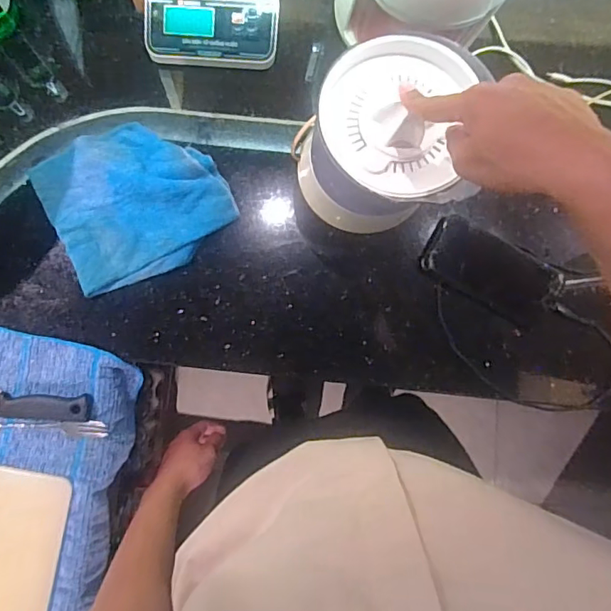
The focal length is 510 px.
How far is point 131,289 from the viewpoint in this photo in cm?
57.3

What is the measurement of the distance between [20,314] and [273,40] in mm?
441

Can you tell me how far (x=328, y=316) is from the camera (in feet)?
1.983

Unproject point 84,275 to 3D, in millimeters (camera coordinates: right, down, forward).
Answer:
(-255, -35, 557)

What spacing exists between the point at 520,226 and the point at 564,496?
1178mm

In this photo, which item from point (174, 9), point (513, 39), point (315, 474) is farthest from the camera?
point (513, 39)

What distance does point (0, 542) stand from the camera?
1.820 ft

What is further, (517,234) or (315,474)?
(517,234)

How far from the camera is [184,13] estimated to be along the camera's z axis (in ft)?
1.823

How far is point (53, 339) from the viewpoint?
558mm

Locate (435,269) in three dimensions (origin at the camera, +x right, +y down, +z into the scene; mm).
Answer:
(148, -44, 610)

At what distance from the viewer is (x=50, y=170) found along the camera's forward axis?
0.552m

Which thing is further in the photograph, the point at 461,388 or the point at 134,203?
the point at 461,388

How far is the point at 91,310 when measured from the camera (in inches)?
22.35

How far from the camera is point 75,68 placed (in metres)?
0.724

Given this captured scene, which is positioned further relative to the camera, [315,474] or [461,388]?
[461,388]

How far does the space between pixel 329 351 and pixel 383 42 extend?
332 mm

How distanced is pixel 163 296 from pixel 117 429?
0.164 metres

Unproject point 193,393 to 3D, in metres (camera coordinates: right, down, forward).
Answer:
(-0.300, 0.227, 1.323)

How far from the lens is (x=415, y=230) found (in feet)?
1.977

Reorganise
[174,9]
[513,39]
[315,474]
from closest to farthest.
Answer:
[315,474]
[174,9]
[513,39]

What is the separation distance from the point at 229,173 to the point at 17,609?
1.800 feet

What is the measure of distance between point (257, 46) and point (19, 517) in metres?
0.608
